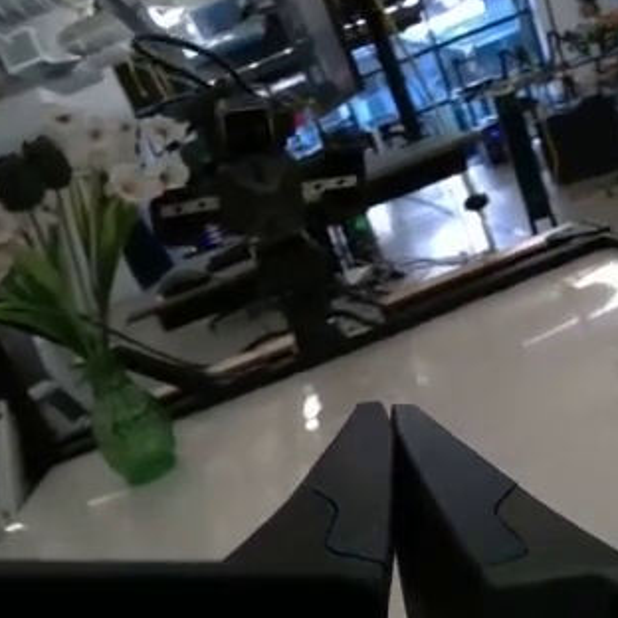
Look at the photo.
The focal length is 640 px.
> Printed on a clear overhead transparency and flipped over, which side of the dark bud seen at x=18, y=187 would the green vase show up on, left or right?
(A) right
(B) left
B
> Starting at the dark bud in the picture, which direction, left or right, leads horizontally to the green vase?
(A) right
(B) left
A
